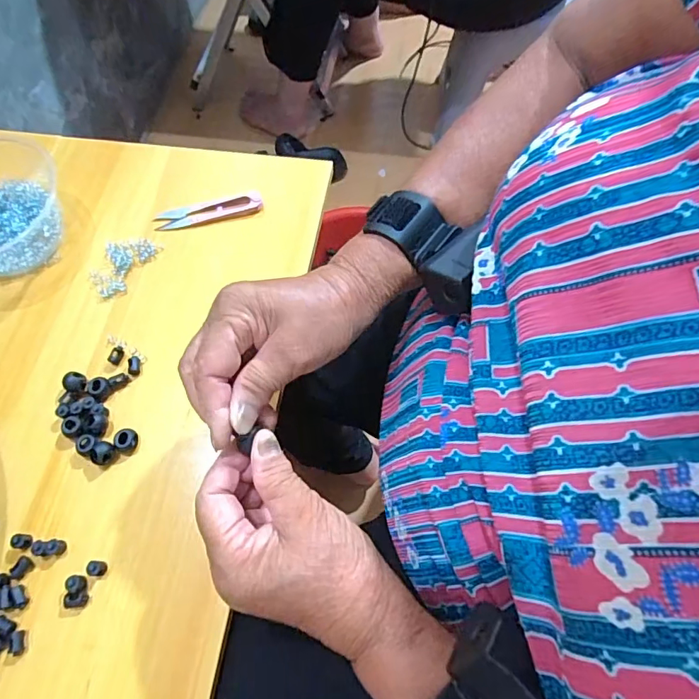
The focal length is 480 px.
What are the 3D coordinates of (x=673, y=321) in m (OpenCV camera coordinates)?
(0.103, -0.009, 0.168)

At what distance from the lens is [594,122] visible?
0.688ft

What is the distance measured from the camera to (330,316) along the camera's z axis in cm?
27.6

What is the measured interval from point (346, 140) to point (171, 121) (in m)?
0.44

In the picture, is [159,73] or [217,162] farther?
[159,73]

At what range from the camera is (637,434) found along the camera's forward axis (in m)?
0.17

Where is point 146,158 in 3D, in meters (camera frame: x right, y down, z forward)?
(-0.212, -0.198, 0.477)

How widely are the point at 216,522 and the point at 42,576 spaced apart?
0.17m

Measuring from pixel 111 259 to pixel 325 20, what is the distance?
3.353 ft

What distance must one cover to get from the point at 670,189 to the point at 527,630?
6.60 inches

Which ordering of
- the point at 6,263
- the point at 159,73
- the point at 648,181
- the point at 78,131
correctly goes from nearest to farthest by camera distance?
the point at 648,181 < the point at 6,263 < the point at 78,131 < the point at 159,73

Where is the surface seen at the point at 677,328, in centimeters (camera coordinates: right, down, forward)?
(10.4, -0.7, 16.7)

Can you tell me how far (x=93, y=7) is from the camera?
2.943ft

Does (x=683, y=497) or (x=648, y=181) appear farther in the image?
(x=648, y=181)

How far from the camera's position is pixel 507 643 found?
0.636 ft

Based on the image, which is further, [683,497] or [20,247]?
[20,247]

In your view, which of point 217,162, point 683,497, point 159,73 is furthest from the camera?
point 159,73

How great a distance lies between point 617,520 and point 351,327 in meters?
0.16

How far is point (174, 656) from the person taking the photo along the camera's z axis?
30.2 centimetres

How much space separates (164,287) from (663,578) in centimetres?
39.1

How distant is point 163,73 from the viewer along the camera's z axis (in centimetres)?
116.6

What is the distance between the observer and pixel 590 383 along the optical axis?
0.18 meters

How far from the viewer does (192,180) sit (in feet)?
1.52
